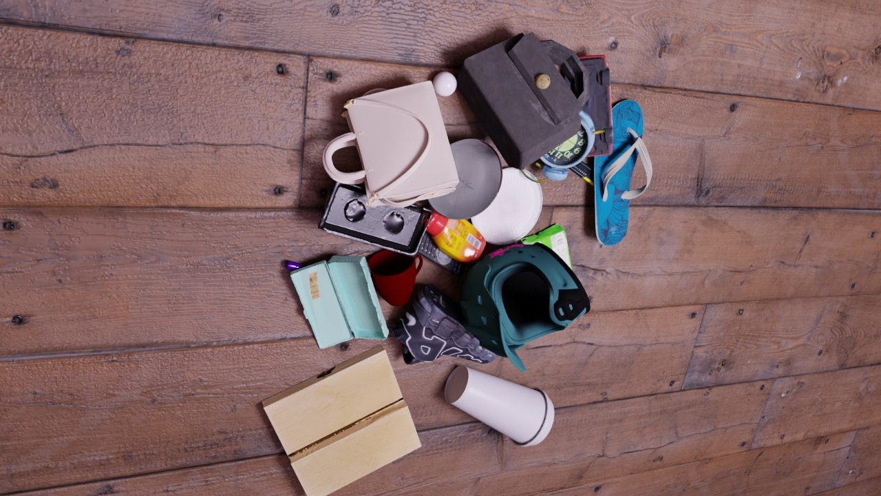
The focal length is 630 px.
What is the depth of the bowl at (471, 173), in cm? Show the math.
Edges: (483, 141), (452, 219)
Physical size parallel to the image plane ≈ 15.0 cm
Size in the image = √((483 - 452)² + (219 - 141)²) = 84 px
Depth = focal length · physical size / size in the image = 630 · 15.0 / 84 = 112.5 cm
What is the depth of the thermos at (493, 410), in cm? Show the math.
Edges: (452, 371), (550, 430)
Physical size parallel to the image plane ≈ 24.3 cm
Size in the image = √((550 - 452)² + (430 - 371)²) = 114 px
Depth = focal length · physical size / size in the image = 630 · 24.3 / 114 = 134.3 cm
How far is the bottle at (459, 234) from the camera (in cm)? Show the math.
Edges: (426, 225), (484, 249)
Physical size parallel to the image plane ≈ 11.7 cm
Size in the image = √((484 - 426)² + (249 - 225)²) = 63 px
Depth = focal length · physical size / size in the image = 630 · 11.7 / 63 = 117.0 cm
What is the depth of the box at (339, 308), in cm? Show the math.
Edges: (334, 255), (361, 339)
Physical size parallel to the image plane ≈ 15.7 cm
Size in the image = √((361 - 334)² + (339 - 255)²) = 88 px
Depth = focal length · physical size / size in the image = 630 · 15.7 / 88 = 112.4 cm
